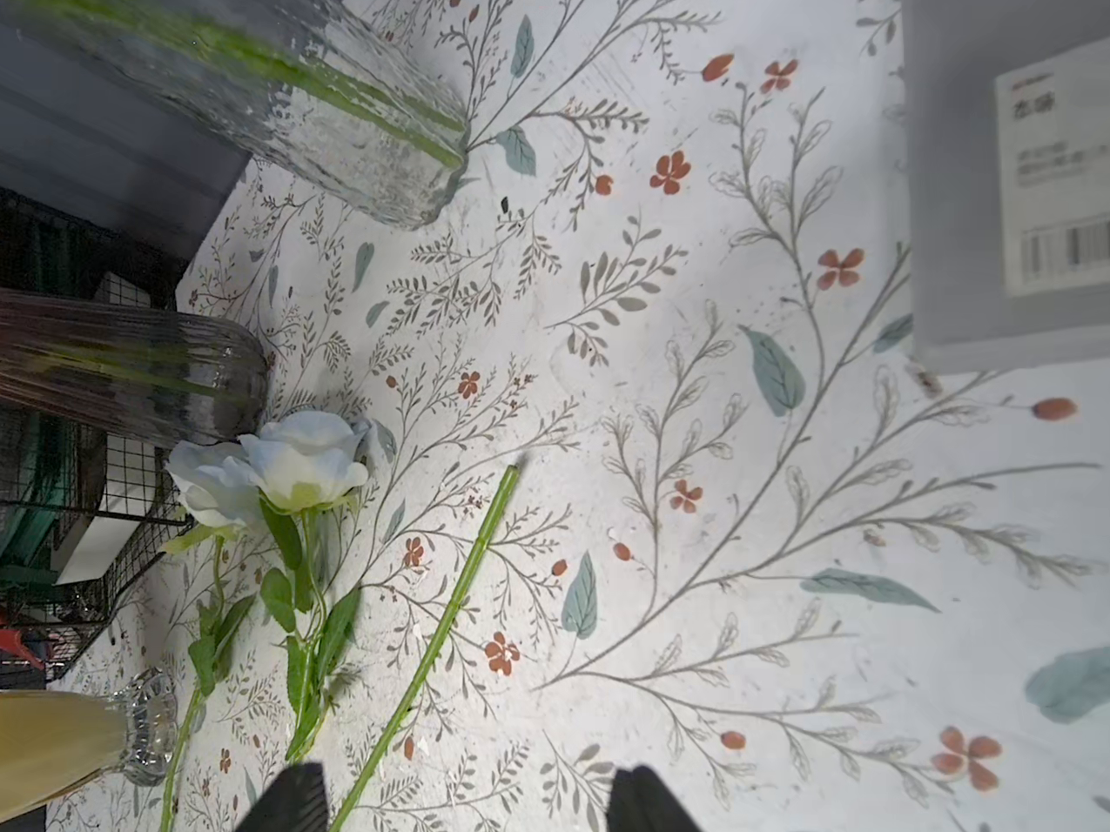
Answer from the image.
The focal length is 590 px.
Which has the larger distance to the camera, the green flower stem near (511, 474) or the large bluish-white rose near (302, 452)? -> the large bluish-white rose
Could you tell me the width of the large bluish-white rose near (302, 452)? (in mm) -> 64 mm
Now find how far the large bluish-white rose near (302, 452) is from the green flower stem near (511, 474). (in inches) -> 5.0 in
